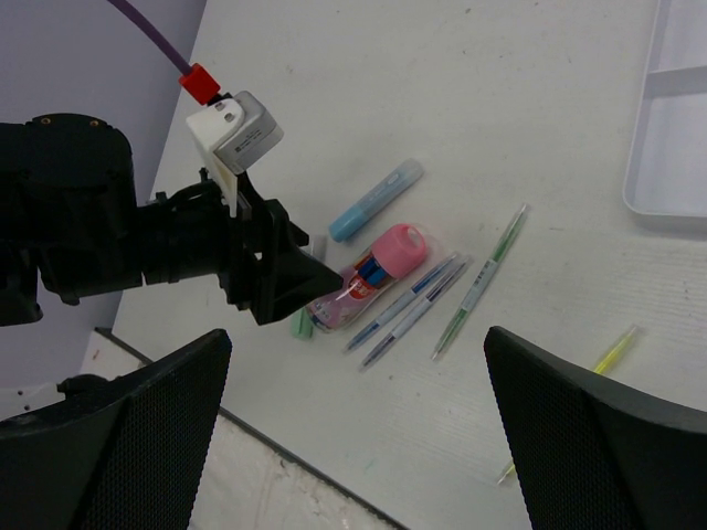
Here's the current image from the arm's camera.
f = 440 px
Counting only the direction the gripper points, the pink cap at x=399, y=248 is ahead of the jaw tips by 179 millimetres.
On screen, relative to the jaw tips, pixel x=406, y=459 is lower.
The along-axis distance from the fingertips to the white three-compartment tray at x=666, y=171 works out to 167 millimetres.
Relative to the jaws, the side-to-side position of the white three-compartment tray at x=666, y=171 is 216 millimetres right.
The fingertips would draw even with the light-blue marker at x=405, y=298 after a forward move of 159 millimetres.
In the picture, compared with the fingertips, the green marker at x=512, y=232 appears higher.
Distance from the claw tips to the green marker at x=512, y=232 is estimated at 250 millimetres.
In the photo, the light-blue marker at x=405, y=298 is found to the right of the gripper.
